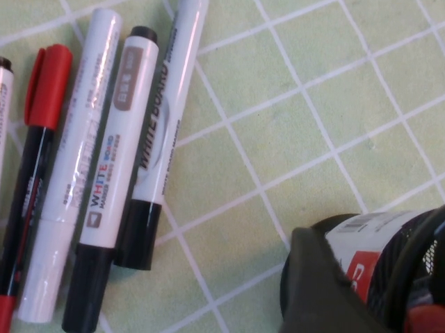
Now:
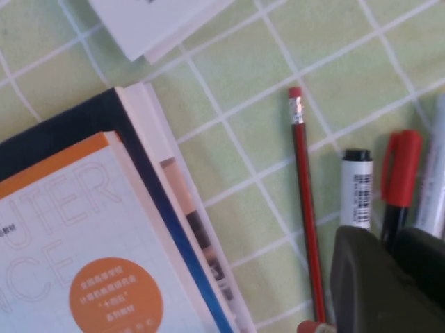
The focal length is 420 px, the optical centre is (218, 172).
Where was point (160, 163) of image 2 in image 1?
out of view
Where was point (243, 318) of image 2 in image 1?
out of view
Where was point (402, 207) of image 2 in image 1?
[43, 127]
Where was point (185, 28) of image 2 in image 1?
out of view
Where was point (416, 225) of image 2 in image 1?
[58, 148]
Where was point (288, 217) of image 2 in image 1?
out of view
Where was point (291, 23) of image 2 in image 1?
out of view
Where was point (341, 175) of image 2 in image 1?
out of view
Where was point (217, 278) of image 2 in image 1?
out of view
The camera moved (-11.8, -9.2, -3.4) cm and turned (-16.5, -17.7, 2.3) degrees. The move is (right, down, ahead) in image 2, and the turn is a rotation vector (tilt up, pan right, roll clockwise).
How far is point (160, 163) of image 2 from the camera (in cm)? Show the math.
Same point in image 1: out of view, so can't triangulate
Estimated depth: about 23.9 cm
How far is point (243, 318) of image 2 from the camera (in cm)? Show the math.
Same point in image 1: out of view, so can't triangulate
Estimated depth: about 25.0 cm
